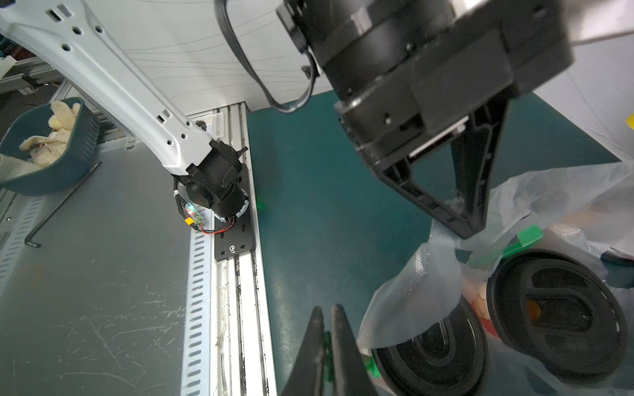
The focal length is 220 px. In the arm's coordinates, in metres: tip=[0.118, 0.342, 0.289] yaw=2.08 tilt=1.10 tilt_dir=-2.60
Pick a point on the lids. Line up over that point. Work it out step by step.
Lids: at (556, 308)
Where the gripper would land: (323, 320)
Offset right in the picture ≈ 0.177 m
Offset up in the picture ≈ 0.022 m
Picture right, in the arm's axes = (cos(yaw), sin(yaw)) = (cos(2.08), sin(2.08)) = (-0.487, 0.873)
Picture up, in the arm's axes = (-sin(yaw), cos(yaw)) = (-0.873, -0.487)
Move = offset right · picture right + offset up · picture up = 0.177 · (-0.487, 0.873) + 0.022 · (-0.873, -0.487) = (-0.105, 0.144) m
Goal = tip + move = (0.118, 0.342) + (-0.105, 0.144) = (0.013, 0.486) m
Length of the move = √((-0.105)² + 0.144²) = 0.178 m
Lined up to begin with (within 0.02 m)? 0.178 ≥ 0.02, so no
